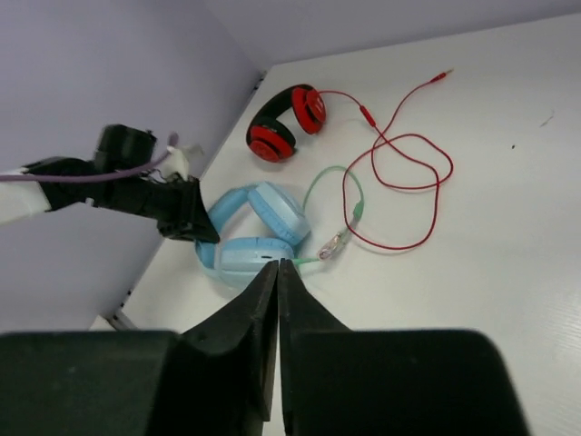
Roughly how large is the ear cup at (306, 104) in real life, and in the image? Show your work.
Physical size ≈ 8.5 cm
Opposite edges: (298, 86), (319, 130)
Size in pixels = √((319 - 298)² + (130 - 86)²) = 49 px
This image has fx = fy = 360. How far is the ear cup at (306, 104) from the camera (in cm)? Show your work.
Depth = focal length · physical size / size in pixels = 360 · 8.5 / 49 = 62.4 cm
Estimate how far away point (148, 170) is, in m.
0.523
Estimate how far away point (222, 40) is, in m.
0.886
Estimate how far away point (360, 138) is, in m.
0.603
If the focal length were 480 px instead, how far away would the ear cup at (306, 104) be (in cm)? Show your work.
Depth = focal length · physical size / size in pixels = 480 · 8.5 / 49 = 83.3 cm
